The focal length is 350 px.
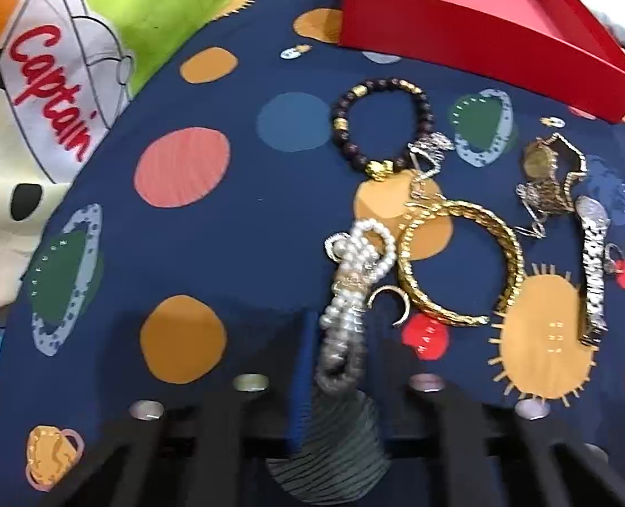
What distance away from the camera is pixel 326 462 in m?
0.111

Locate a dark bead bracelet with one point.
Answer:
(381, 132)

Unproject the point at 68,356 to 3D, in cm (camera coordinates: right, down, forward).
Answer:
(-10.7, 4.7, 11.9)

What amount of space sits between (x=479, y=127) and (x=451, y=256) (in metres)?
0.088

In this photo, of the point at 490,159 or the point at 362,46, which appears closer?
the point at 490,159

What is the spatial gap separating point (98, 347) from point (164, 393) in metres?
0.036

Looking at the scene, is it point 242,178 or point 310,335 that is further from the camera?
point 242,178

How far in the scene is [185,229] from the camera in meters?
0.144

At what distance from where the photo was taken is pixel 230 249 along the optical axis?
14.1 centimetres

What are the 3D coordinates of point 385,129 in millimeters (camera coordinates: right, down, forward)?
(38, -65, 170)

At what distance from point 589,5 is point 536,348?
1.542 feet

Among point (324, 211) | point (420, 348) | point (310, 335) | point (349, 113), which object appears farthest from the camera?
point (349, 113)

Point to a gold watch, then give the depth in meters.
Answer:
[552, 168], 0.149 meters

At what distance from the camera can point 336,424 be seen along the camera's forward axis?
11.6 centimetres

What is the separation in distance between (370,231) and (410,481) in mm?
104

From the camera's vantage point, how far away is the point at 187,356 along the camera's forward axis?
12.4cm

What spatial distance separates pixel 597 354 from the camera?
126mm

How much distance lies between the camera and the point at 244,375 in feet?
0.266

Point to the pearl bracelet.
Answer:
(355, 278)

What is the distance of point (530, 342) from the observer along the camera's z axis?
130 millimetres

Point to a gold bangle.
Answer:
(459, 264)

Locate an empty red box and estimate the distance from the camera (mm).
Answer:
[485,14], 149 mm
